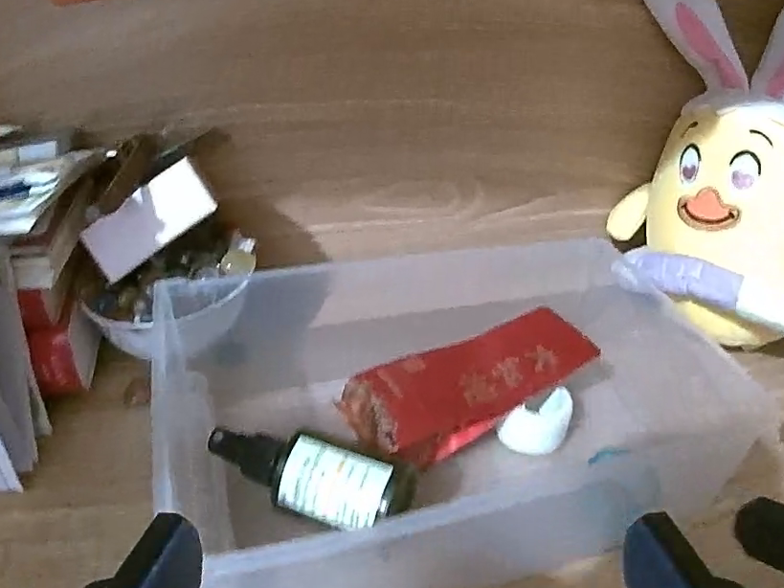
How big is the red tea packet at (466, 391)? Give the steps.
Real span ~ 13.3 cm
Edges: (355, 432), (596, 344)
Span in the image = sqrt((596 - 355)**2 + (432 - 344)**2) = 257 px
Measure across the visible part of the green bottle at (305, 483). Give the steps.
Real span ~ 3.3 cm
Edges: (296, 514), (321, 437)
Span in the image = sqrt((321 - 296)**2 + (514 - 437)**2) = 81 px
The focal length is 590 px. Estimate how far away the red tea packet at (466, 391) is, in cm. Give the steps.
Depth = focal length * real span / span in the image = 590 * 13.3 / 257 = 30.5 cm
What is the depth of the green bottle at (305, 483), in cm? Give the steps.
Depth = focal length * real span / span in the image = 590 * 3.3 / 81 = 24.0 cm
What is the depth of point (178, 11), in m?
0.275
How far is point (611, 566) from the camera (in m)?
0.251
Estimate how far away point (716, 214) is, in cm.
33.0
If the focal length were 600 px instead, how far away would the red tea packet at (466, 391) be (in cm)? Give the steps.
Depth = focal length * real span / span in the image = 600 * 13.3 / 257 = 31.1 cm
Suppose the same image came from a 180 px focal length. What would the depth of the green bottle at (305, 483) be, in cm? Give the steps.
Depth = focal length * real span / span in the image = 180 * 3.3 / 81 = 7.3 cm
